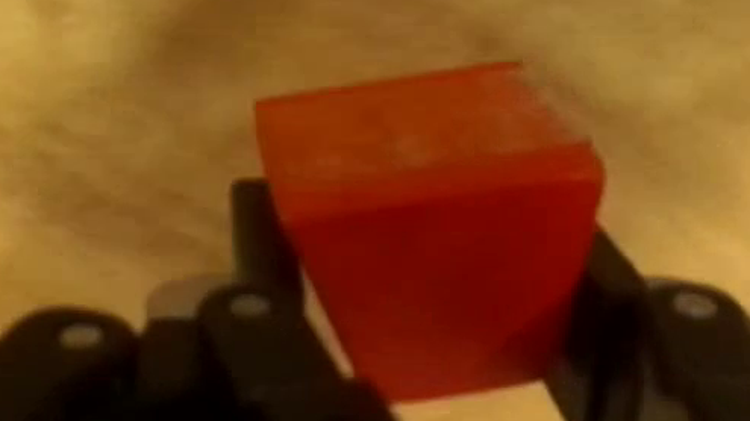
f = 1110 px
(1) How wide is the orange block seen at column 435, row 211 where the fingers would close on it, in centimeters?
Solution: 3.7
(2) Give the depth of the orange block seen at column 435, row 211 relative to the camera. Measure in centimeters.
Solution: 13.6
